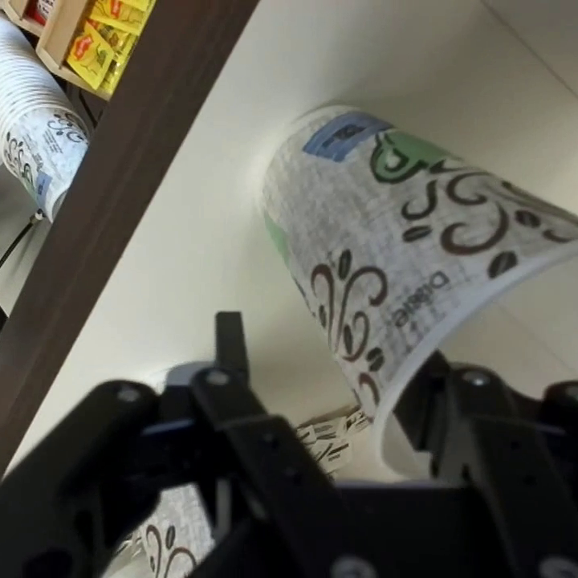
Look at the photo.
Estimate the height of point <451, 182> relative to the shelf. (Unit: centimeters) 7.6
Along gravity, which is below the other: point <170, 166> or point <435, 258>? point <170, 166>
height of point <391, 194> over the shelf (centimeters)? 6.7
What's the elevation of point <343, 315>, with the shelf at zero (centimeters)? 8.2
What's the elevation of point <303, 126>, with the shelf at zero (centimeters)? 0.0
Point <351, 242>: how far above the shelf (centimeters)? 6.9
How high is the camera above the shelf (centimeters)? 15.9
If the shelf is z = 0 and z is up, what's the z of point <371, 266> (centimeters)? 8.0
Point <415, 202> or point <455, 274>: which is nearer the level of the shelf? point <415, 202>
